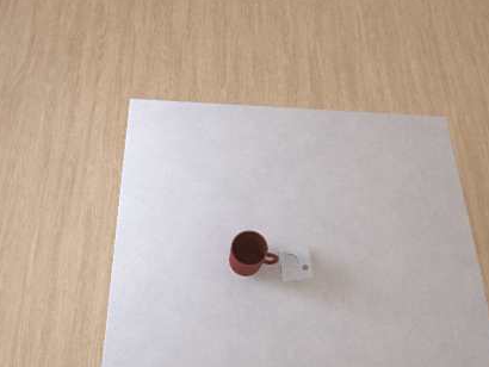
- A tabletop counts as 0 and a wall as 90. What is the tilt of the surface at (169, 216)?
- 0°.
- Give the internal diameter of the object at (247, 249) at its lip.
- 3.0 inches.
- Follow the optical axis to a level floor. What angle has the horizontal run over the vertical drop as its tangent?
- 26°.
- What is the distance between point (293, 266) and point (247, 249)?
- 4.7 inches.
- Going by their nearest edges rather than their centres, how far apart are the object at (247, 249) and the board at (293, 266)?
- 1.0 inches.
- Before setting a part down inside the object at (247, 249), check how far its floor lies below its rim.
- 3.8 inches.
